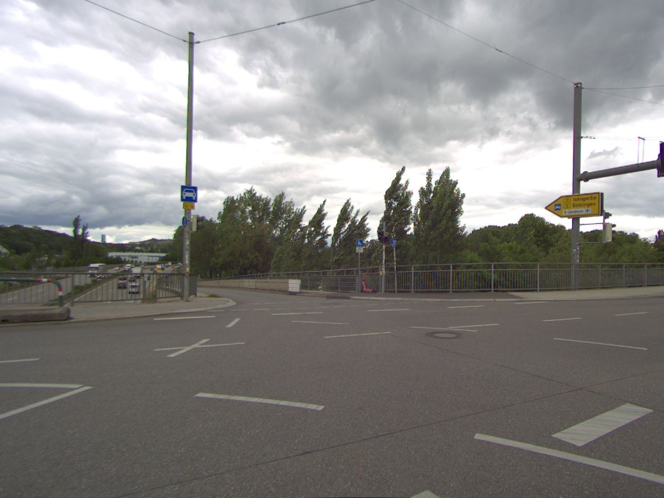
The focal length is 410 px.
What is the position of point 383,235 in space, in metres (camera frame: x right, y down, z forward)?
(2.62, -0.69, 20.68)

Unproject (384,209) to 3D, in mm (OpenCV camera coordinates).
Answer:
(3236, -2342, 24987)

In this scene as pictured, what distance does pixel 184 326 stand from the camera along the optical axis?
9.52 m

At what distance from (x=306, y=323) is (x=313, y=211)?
87.4 feet

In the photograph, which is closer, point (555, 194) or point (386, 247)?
point (555, 194)

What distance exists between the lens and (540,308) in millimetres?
12280

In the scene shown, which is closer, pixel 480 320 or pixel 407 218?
pixel 480 320

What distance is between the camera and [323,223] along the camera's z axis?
3554 cm

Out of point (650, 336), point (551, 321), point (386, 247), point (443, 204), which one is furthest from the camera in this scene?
point (386, 247)

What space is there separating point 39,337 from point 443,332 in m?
8.02

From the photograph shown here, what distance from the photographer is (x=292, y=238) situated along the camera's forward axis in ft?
131

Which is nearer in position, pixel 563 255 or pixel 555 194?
pixel 555 194

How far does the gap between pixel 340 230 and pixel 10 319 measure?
2263 cm

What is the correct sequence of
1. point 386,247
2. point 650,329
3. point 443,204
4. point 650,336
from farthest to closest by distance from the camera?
1. point 386,247
2. point 443,204
3. point 650,329
4. point 650,336

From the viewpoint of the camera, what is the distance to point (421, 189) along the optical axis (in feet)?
69.8

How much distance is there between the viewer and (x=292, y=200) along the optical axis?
80566 millimetres

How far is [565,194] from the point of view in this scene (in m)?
20.3

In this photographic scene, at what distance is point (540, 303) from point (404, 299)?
4992mm

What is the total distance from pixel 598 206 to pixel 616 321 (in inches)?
461

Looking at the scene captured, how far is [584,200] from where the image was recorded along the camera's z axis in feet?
63.9

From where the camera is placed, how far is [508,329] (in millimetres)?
8578

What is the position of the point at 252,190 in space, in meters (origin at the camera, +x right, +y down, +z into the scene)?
(-14.44, -10.37, 76.37)

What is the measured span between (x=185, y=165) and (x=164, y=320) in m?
10.5
